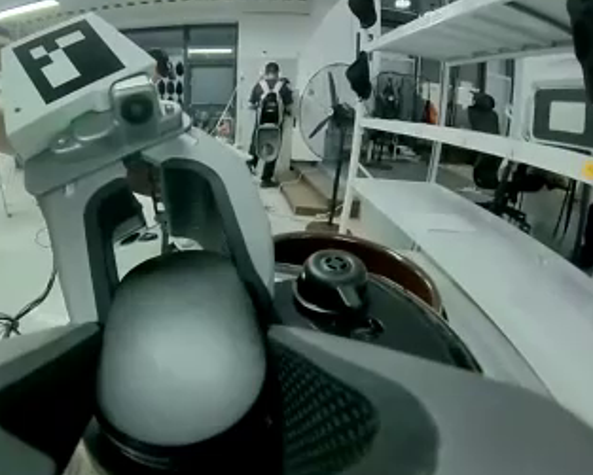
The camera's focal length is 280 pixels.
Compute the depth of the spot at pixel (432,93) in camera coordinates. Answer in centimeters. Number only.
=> 486.0
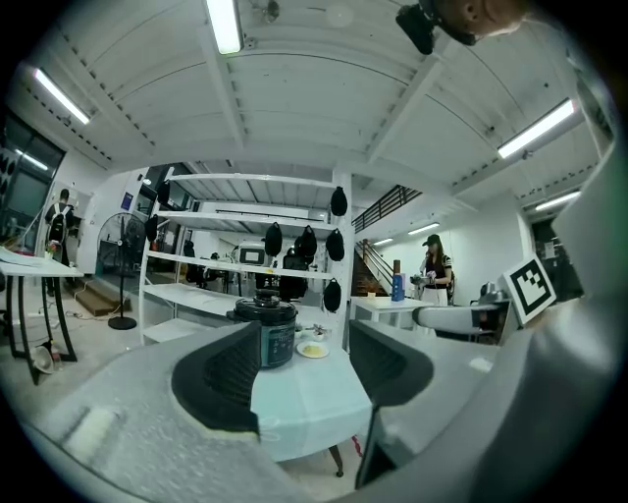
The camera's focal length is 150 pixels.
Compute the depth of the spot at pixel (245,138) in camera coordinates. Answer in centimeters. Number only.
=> 182.1
